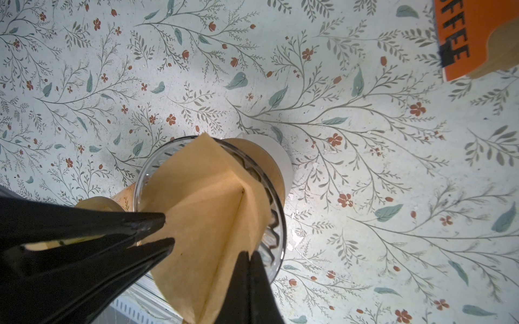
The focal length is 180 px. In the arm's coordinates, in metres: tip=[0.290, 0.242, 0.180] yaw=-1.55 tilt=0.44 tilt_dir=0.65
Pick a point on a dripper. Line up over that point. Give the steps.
Dripper: pixel (278, 224)
Going straight down, the gripper lands at: (281, 182)
Gap right in the picture ~ 0.014 m
Gap up in the picture ~ 0.015 m (measured in the arm's xy plane; from this camera angle, the point appears below the landing spot)
Picture right, in the arm's axes = (cos(yaw), sin(yaw)) = (cos(-1.55), sin(-1.55)) = (0.021, -1.000)
Picture up, in the arm's axes = (-sin(yaw), cos(yaw)) = (1.000, 0.021)
Move = gap right * picture right + gap up * picture up = 0.014 * (0.021, -1.000) + 0.015 * (1.000, 0.021) = (0.015, -0.014) m
Goal = tip + move = (0.290, 0.242) + (0.015, -0.014) = (0.305, 0.228) m
Distance to move = sqrt(0.015**2 + (-0.014)**2) = 0.021 m
Lined up before the move (within 0.02 m)? 0.021 >= 0.02, so no
